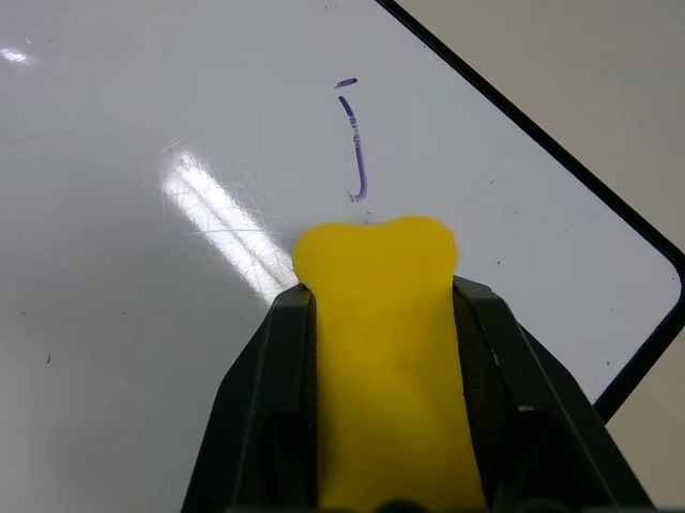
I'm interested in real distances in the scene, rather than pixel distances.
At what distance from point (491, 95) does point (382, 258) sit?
0.074 metres

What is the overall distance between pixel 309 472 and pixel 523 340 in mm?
42

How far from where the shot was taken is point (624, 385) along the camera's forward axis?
0.103 m

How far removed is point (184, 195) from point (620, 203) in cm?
12.5

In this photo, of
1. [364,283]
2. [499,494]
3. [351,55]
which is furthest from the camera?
[351,55]

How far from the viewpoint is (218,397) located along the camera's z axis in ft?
0.214

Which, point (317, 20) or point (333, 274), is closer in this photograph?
point (333, 274)

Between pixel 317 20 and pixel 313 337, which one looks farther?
pixel 317 20

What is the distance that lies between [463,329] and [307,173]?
0.065 metres

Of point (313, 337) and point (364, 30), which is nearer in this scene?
point (313, 337)

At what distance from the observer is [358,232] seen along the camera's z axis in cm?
9.7

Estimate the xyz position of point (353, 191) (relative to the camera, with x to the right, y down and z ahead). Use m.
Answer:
(0.005, -0.019, 0.123)

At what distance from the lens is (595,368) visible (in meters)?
0.103

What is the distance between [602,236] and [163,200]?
4.81 inches

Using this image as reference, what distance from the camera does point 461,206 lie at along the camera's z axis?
121 mm

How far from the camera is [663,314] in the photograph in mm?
110

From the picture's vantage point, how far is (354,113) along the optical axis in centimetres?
12.9

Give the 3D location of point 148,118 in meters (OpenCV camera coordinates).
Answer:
(-0.055, -0.040, 0.122)

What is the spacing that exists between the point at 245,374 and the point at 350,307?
0.030 metres

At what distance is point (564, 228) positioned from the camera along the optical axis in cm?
11.7

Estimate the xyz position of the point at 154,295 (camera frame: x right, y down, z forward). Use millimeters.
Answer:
(-48, 10, 110)

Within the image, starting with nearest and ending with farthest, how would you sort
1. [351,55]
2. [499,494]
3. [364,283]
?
[499,494], [364,283], [351,55]

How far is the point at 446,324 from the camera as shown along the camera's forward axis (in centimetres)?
8.8
